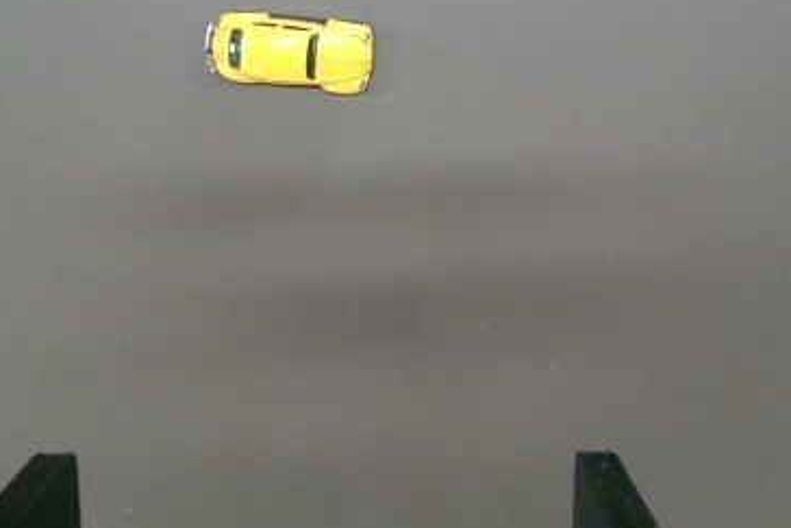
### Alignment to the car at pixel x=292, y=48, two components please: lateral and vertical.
4.8 cm to the left and 9.5 cm up.

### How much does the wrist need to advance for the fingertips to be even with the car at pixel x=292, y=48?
Approx. 38.0 cm.

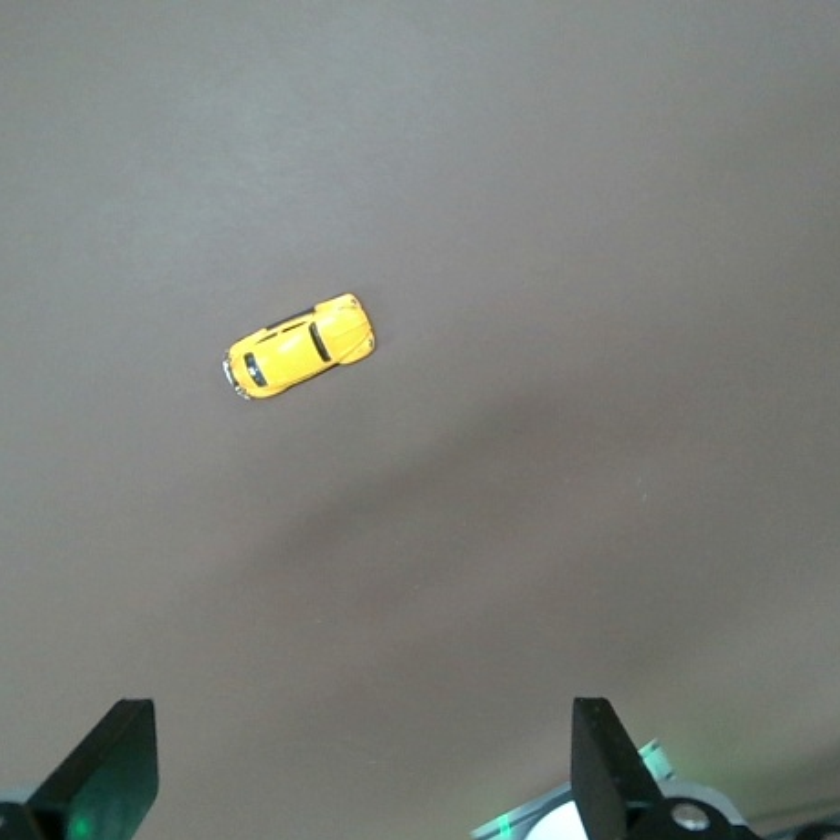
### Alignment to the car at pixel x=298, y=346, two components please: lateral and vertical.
6.9 cm to the left and 10.3 cm up.

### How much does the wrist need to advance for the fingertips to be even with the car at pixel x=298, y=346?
Approx. 33.9 cm.

